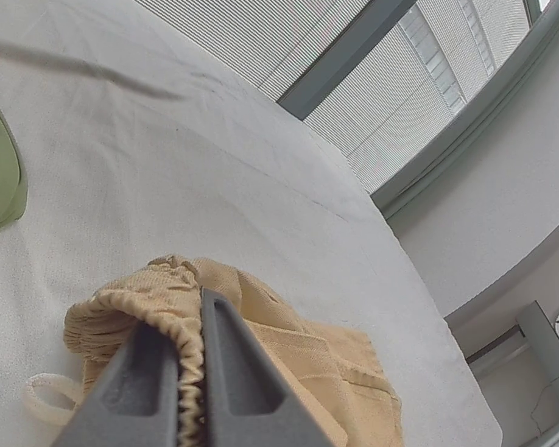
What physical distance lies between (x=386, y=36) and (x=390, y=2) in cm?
16.3

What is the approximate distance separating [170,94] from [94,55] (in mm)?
169

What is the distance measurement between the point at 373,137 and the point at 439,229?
27.90 inches

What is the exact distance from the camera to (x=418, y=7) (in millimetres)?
1276

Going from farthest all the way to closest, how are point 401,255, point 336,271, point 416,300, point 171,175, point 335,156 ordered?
point 335,156 → point 401,255 → point 416,300 → point 336,271 → point 171,175

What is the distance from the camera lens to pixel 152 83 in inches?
19.26

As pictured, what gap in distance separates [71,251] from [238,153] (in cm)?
42.6

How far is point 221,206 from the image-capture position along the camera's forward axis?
0.440 m

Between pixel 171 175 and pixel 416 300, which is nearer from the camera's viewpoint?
pixel 171 175

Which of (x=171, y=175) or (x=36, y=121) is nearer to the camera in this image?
(x=36, y=121)

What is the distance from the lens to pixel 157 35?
0.716m

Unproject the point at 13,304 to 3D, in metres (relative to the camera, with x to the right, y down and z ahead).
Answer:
(-0.163, 0.065, 0.161)

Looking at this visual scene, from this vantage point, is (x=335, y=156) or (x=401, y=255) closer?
(x=401, y=255)

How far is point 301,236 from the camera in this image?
1.933 feet

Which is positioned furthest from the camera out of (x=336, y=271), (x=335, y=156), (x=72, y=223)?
(x=335, y=156)

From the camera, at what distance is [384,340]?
0.598 metres

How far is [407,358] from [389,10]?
4.374 ft

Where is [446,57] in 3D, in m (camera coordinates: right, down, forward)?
(0.993, -0.841, 1.587)

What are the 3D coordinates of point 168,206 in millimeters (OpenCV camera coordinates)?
(-124, -17, 349)

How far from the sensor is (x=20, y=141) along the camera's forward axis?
0.707 feet

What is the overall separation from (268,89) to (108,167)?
1259 millimetres

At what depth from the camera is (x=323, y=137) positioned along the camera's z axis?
65.41 inches

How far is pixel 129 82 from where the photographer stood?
0.426 meters
